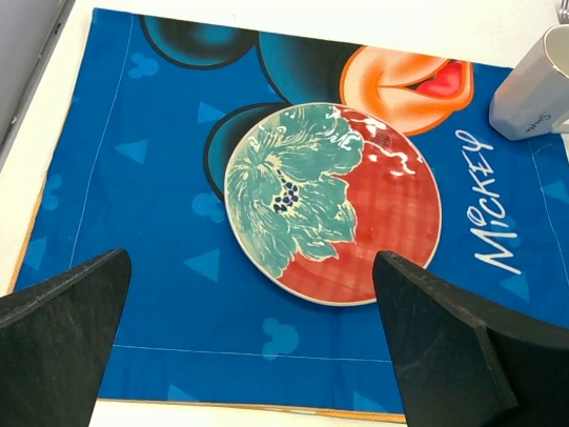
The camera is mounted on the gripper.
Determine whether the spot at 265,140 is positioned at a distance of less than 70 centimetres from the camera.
Yes.
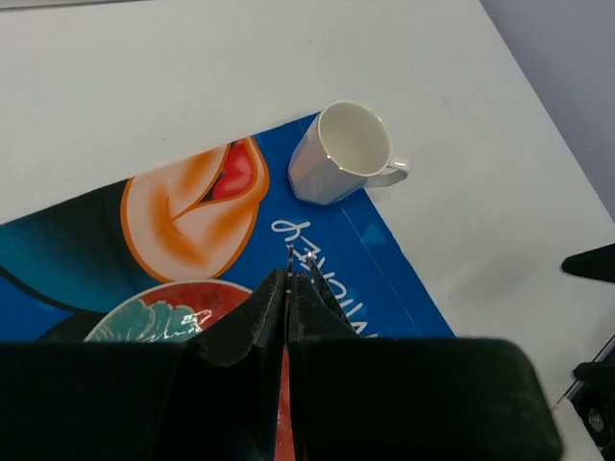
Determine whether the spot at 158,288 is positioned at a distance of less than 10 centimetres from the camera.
No.
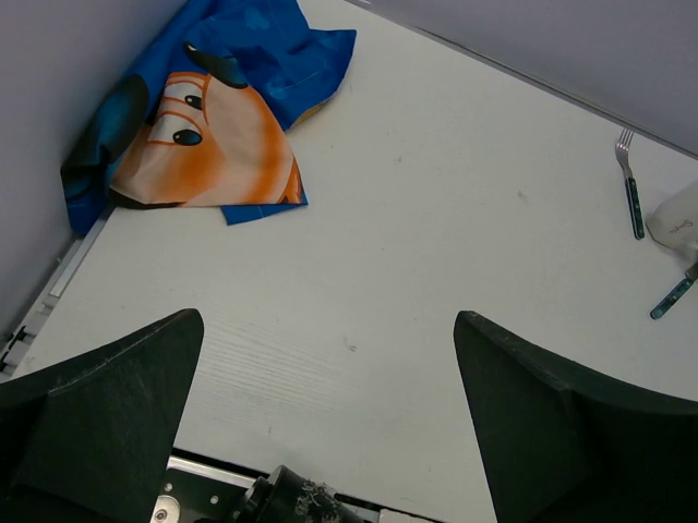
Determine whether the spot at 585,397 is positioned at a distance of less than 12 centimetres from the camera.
Yes.
